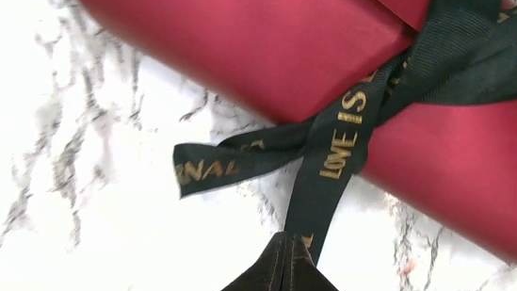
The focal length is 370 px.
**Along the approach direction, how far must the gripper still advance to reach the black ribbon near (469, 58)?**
4.5 centimetres.

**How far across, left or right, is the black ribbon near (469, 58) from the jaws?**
6.8 centimetres right.

